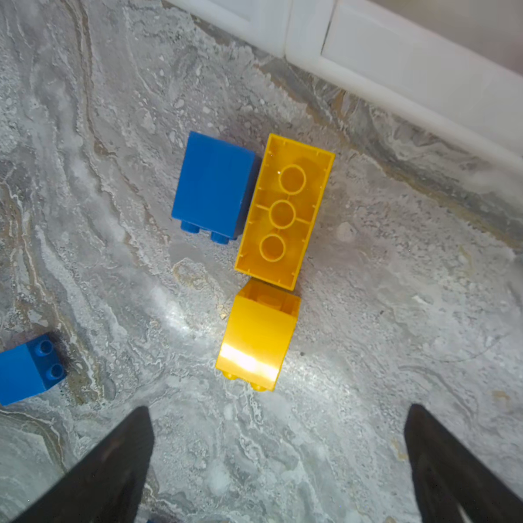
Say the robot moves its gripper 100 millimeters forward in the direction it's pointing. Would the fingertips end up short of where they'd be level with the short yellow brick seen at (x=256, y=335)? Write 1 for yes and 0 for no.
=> 0
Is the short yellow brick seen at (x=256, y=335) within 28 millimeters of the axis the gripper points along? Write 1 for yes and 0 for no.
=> 1
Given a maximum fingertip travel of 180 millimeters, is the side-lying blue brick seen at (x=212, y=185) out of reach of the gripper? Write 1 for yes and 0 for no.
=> 0
